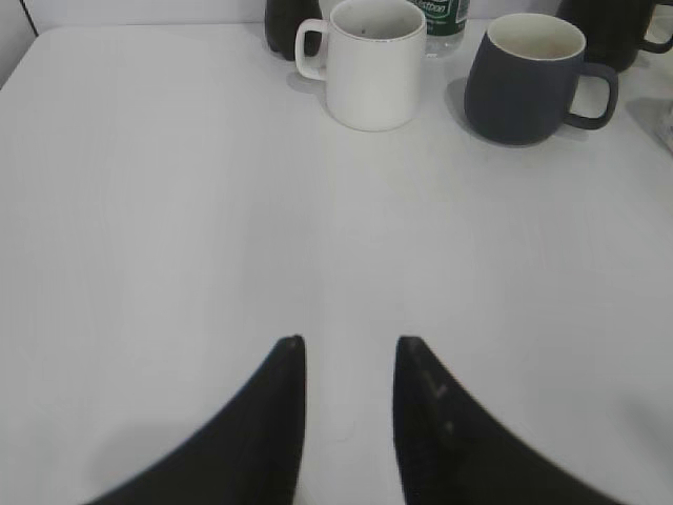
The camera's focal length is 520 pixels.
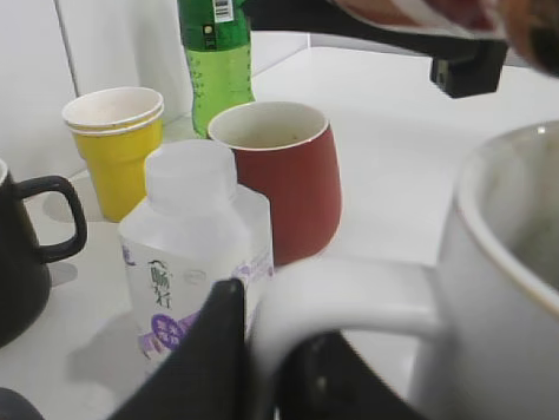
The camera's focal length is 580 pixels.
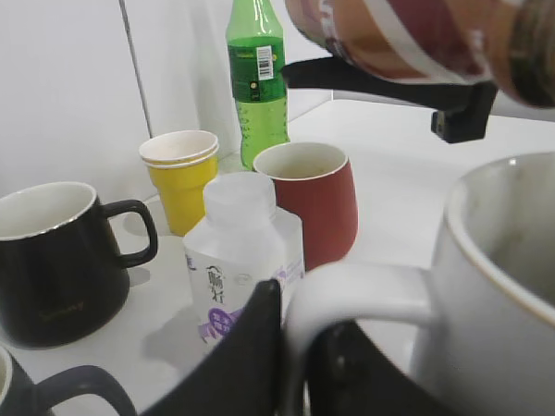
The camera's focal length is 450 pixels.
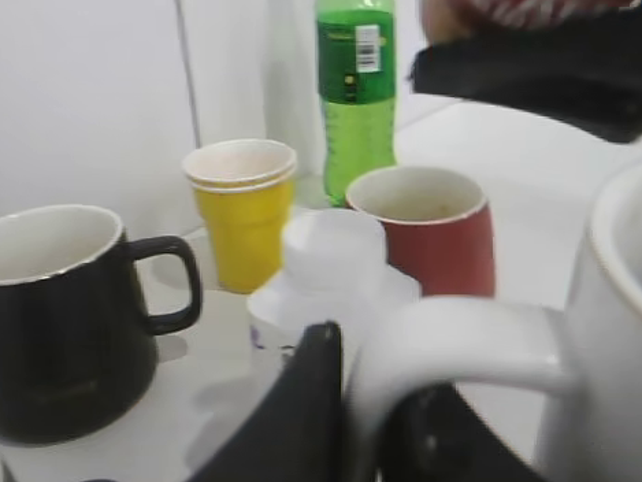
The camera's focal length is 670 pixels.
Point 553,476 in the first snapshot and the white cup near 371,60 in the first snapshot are 40.2 cm apart.
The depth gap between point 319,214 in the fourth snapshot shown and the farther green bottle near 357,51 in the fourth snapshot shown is 21.1 cm.
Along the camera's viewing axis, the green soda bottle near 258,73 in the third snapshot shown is 46.9 cm out.
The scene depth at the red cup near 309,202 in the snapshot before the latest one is 33.9 cm.
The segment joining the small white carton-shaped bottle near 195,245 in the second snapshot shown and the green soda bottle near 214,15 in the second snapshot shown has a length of 28.3 cm.
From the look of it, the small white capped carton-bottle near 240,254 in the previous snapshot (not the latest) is 23.8 cm from the camera.
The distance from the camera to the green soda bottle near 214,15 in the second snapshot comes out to 46.1 cm.
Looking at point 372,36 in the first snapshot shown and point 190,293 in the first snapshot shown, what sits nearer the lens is point 190,293 in the first snapshot shown.
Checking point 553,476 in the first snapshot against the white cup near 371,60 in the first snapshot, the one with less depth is point 553,476 in the first snapshot.
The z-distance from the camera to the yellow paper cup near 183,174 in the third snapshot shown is 40.0 cm.
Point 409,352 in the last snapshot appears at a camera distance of 8.6 cm.
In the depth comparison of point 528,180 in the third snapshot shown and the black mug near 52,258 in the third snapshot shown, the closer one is point 528,180 in the third snapshot shown.
